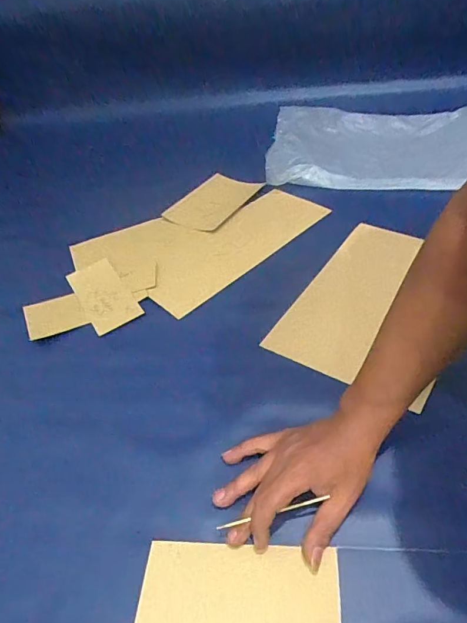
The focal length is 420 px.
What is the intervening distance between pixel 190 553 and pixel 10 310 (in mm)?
529

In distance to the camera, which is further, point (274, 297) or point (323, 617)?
point (274, 297)

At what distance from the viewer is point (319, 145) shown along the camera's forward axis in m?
0.874

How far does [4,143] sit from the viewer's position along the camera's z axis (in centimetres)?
112.1

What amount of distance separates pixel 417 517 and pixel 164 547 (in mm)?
236

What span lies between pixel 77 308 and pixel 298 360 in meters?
0.336

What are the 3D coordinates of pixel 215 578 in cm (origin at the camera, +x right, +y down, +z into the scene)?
(-1.6, 23.6, 36.0)

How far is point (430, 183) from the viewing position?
0.758m

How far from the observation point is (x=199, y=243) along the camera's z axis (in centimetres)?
71.2

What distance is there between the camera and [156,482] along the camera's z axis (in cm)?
44.0

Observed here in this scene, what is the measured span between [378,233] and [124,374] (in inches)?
17.60

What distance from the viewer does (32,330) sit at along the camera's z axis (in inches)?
23.65

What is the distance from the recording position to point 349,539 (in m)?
0.364

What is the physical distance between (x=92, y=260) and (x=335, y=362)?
431mm

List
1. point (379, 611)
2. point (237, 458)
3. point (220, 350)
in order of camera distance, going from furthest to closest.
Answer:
point (220, 350), point (237, 458), point (379, 611)

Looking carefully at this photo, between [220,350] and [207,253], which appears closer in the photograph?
[220,350]

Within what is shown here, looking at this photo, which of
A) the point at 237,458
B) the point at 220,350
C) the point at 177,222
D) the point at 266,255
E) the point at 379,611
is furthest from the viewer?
the point at 177,222

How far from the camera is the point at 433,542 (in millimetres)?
353

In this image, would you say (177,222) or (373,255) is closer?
(373,255)

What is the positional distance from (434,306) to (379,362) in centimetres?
7.0

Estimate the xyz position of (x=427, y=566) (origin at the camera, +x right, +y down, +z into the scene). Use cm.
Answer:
(16.7, 21.9, 33.8)

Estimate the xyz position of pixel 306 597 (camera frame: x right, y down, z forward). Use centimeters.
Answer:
(6.2, 24.4, 34.0)

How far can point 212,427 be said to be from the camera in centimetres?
47.9
